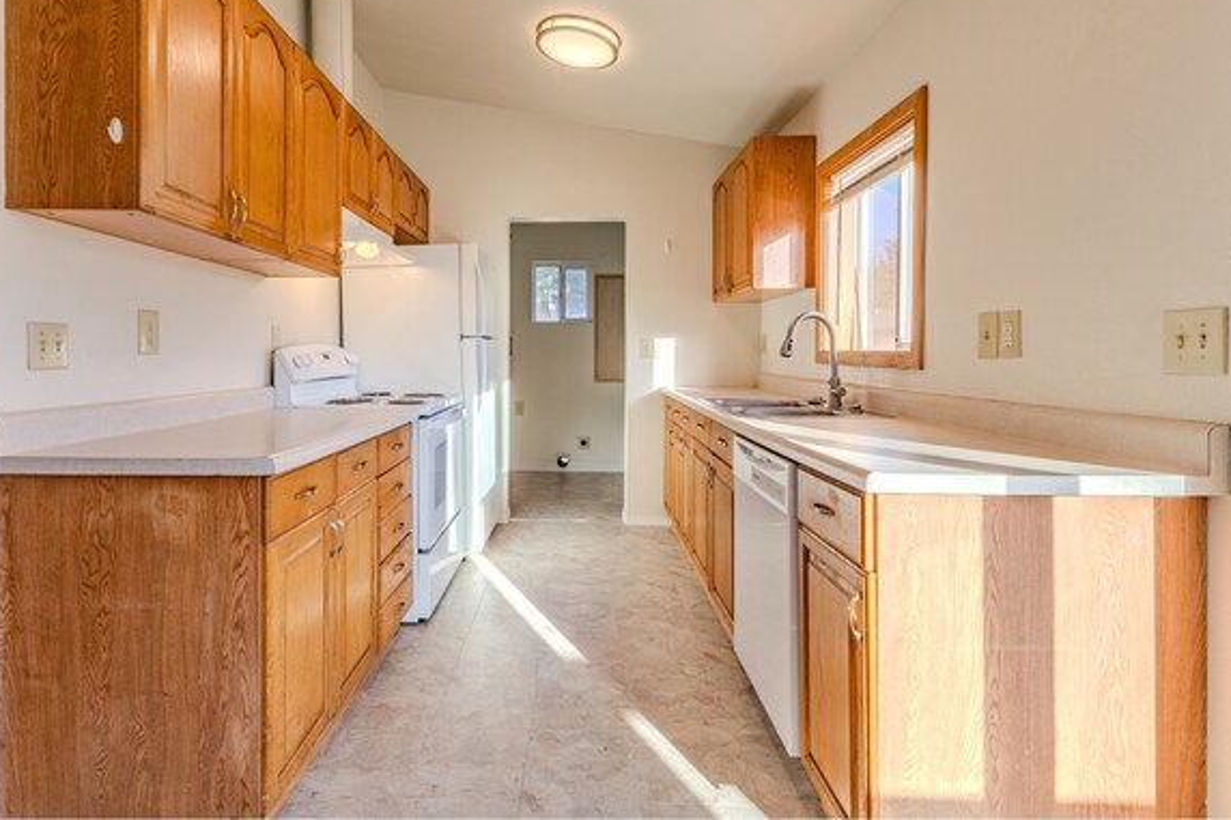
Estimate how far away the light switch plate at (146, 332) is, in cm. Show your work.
Opposite edges: (147, 308), (147, 355)
True span ≈ 13.8 cm
Span in the image = 355 - 308 = 47 px
Focal length ≈ 610 px
Distance from the camera = focal length * true span / span in the image = 610 * 13.8 / 47 = 179.1 cm
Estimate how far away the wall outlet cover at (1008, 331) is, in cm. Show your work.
Opposite edges: (1010, 309), (1010, 359)
True span ≈ 13.3 cm
Span in the image = 359 - 309 = 50 px
Distance from the camera = focal length * true span / span in the image = 610 * 13.3 / 50 = 162.3 cm
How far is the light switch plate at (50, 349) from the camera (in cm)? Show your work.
Opposite edges: (47, 321), (47, 370)
True span ≈ 11.4 cm
Span in the image = 370 - 321 = 49 px
Distance from the camera = focal length * true span / span in the image = 610 * 11.4 / 49 = 141.9 cm
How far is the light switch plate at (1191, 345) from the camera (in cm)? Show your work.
Opposite edges: (1195, 307), (1195, 375)
True span ≈ 12.5 cm
Span in the image = 375 - 307 = 68 px
Distance from the camera = focal length * true span / span in the image = 610 * 12.5 / 68 = 112.1 cm
